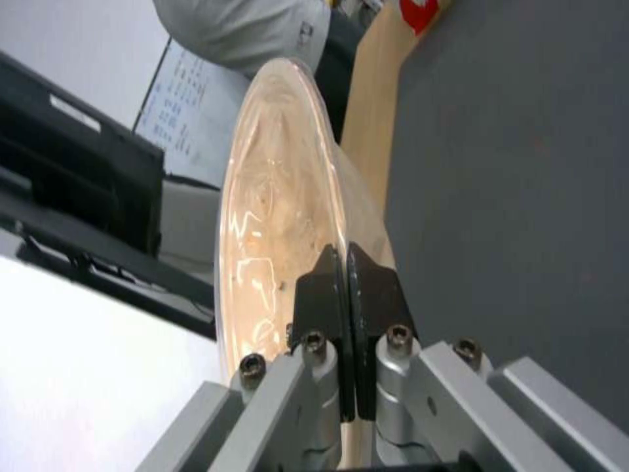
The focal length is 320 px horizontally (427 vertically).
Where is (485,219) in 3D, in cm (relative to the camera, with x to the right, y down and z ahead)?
(19.7, -1.8, 36.3)

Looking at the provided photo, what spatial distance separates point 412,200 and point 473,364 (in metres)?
0.445

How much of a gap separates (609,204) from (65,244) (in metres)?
0.886

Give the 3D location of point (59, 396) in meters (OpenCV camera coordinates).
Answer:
(-0.429, 0.196, 0.526)

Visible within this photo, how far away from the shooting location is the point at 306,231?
198mm

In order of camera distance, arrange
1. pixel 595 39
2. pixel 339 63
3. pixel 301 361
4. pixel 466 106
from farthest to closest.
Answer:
1. pixel 339 63
2. pixel 466 106
3. pixel 595 39
4. pixel 301 361

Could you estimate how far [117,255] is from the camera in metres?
0.716

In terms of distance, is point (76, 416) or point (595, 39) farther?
point (76, 416)

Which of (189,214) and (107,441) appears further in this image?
(189,214)

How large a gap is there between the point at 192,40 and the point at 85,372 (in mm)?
1017

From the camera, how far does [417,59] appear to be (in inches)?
24.67

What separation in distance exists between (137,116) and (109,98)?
0.900 ft

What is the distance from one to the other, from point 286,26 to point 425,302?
3.418ft

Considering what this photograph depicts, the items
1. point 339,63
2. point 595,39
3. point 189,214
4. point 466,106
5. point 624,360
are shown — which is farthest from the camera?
point 189,214

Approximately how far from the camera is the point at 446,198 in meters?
0.434

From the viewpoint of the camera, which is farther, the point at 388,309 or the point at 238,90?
the point at 238,90

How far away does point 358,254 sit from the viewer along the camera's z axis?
5.07 inches

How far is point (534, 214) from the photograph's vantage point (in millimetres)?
310

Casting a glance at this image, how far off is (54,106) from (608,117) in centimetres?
78.1

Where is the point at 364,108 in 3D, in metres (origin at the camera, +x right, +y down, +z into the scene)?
(0.131, -0.257, 0.823)

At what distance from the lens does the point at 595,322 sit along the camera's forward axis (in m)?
0.239

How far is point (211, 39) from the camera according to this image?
1.197 metres

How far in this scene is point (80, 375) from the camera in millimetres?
545
